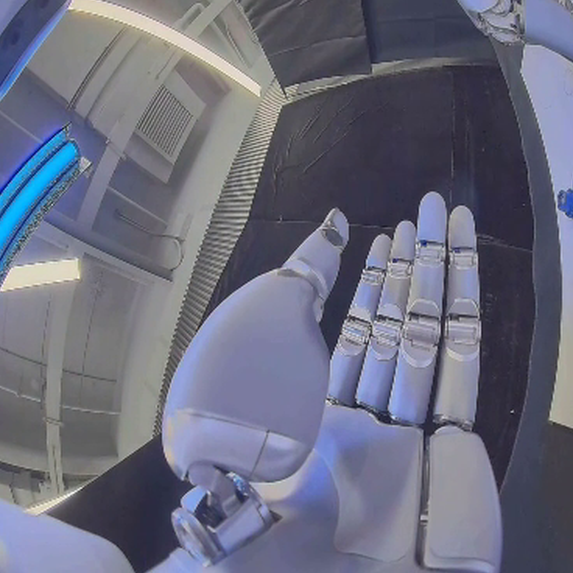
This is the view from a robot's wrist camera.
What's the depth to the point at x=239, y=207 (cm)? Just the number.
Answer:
139.8
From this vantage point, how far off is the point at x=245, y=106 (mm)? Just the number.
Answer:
1736
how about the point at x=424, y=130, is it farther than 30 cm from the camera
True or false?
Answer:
true
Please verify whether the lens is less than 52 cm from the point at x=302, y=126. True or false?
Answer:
false
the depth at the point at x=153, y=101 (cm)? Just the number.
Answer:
162.0
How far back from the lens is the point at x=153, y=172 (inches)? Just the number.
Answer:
73.4
